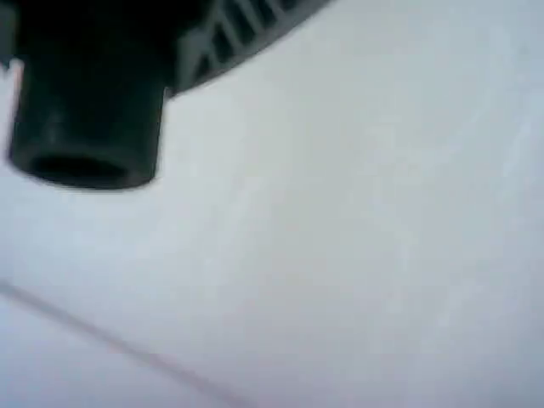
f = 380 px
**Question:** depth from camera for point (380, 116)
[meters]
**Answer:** 0.253m.

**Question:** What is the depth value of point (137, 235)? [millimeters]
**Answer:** 260mm.

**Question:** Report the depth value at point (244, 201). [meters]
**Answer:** 0.258m.

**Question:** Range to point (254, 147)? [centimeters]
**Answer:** 25.6cm.

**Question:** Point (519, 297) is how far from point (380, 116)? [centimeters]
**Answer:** 15.2cm.

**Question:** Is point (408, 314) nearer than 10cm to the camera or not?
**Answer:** No.

